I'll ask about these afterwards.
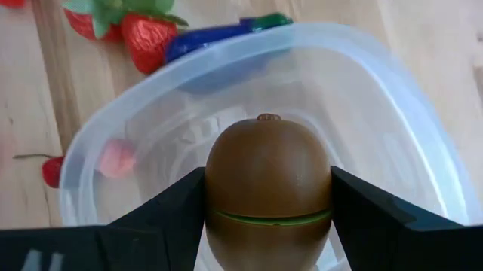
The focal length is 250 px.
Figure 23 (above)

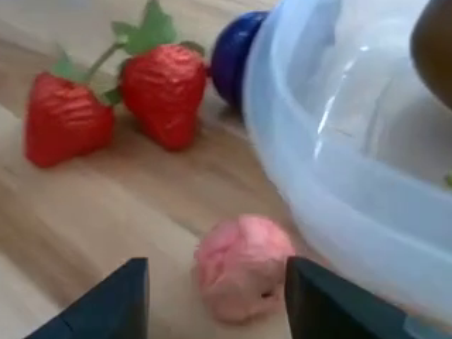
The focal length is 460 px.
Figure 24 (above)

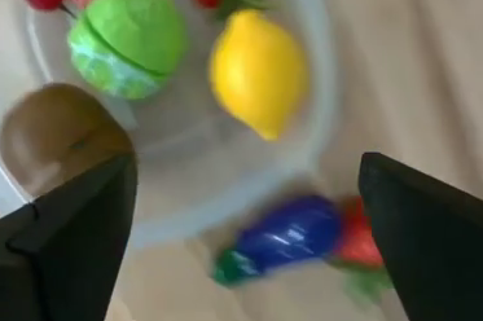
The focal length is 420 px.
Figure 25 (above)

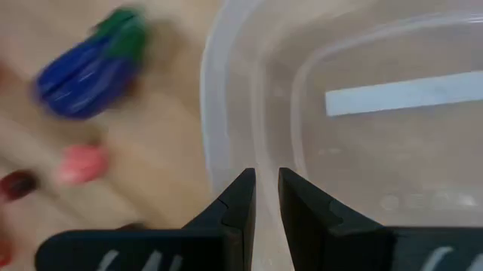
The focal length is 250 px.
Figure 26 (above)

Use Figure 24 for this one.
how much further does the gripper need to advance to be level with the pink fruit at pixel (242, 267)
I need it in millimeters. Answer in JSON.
{"answer_mm": 5}
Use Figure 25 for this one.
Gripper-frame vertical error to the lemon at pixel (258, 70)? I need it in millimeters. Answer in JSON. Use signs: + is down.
{"down_mm": -6}
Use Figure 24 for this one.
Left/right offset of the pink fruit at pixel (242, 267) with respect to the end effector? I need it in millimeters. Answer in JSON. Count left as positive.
{"left_mm": -5}
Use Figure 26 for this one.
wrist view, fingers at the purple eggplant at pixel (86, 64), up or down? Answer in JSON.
{"answer": "up"}
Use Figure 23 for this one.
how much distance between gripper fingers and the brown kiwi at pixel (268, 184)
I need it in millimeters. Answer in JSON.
{"answer_mm": 29}
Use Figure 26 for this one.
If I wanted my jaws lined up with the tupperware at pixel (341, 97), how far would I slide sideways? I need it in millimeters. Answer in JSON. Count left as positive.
{"left_mm": -37}
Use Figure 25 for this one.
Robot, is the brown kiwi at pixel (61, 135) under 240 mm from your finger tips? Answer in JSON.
{"answer": true}
